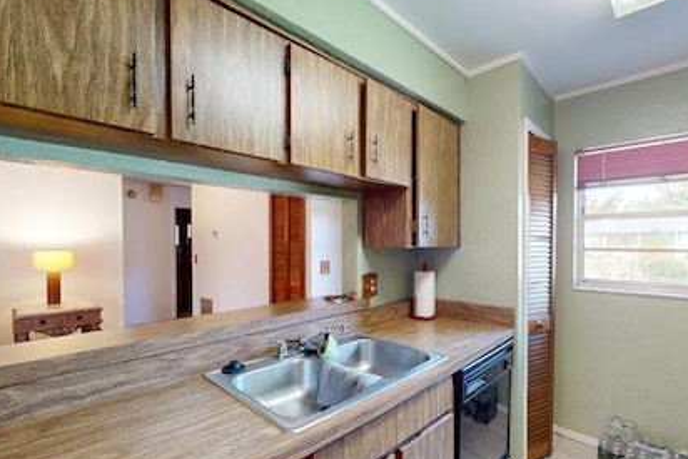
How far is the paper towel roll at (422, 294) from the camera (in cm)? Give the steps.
Edge pixels: (424, 270), (424, 319)
Real size ≈ 30.6 cm
Apparent size = 319 − 270 = 49 px
Focal length ≈ 360 px
Depth = focal length × real size / apparent size = 360 × 30.6 / 49 = 224.8 cm
